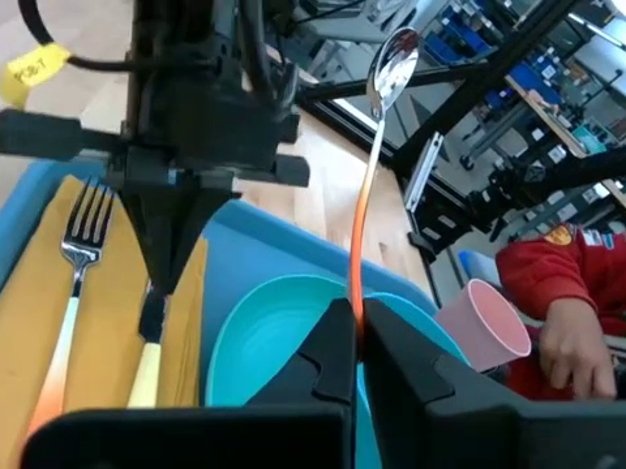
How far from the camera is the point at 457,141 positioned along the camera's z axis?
16.352ft

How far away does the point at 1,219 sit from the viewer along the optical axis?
246 millimetres

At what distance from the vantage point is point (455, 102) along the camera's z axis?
730 mm

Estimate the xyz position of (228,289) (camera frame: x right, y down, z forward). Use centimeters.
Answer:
(-7.0, 4.6, 35.3)

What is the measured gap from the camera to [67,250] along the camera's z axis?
0.271m

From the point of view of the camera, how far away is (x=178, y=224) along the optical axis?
0.860 ft

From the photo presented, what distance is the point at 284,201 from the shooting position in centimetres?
49.6

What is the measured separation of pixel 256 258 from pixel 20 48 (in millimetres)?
286

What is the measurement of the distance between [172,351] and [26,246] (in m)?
0.111

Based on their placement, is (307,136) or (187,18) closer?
(187,18)

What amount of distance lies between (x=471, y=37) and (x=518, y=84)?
1.036 m

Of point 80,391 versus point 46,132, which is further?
point 80,391

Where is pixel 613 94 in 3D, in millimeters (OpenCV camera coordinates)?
(3229, -1505, 4510)

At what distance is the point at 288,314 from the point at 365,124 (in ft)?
1.776

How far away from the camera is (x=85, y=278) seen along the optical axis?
0.270 meters

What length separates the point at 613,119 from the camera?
4398 mm

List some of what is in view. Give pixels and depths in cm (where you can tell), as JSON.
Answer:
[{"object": "spoon", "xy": [368, 170]}, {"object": "fork", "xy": [74, 300], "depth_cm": 25.6}]

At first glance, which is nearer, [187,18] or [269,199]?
[187,18]
